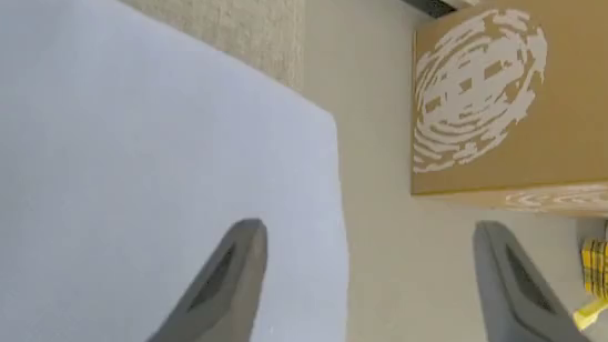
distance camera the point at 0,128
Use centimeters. 13 cm
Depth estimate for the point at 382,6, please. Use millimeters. 703 mm
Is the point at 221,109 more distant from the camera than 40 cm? no
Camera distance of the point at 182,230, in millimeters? 162 mm
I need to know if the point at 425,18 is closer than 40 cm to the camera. no
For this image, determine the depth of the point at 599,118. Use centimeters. 50 cm
